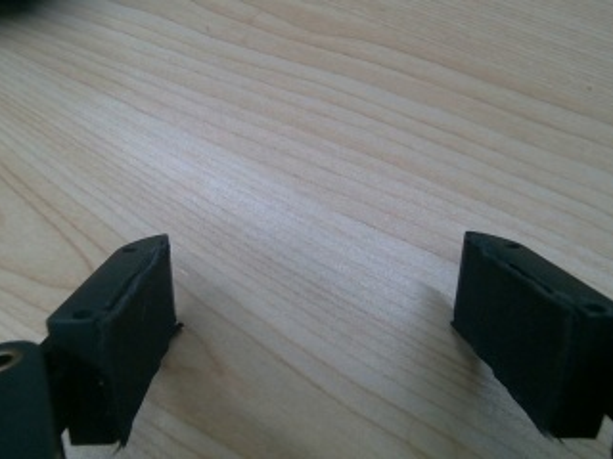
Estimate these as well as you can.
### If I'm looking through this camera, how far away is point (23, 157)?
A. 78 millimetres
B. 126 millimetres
B.

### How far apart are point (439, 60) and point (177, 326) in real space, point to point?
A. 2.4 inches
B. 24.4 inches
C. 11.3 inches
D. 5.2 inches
D.

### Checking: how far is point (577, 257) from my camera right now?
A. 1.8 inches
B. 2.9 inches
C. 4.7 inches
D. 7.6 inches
C.

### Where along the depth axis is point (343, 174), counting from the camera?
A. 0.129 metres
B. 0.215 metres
A.

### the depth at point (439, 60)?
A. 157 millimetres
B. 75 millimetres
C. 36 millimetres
A.

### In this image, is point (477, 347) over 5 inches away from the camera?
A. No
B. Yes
A.

